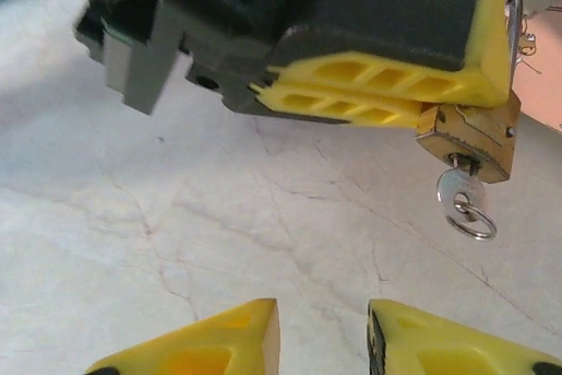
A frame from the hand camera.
(1) With x increasing rightward, is the step dx from the padlock at (475, 141) to the image centre positive?
1. yes 2. no
Solution: 2
(2) When adding a border on one side to centre the padlock at (475, 141), which side is left without a border, right or left?
1. right 2. left
Solution: 2
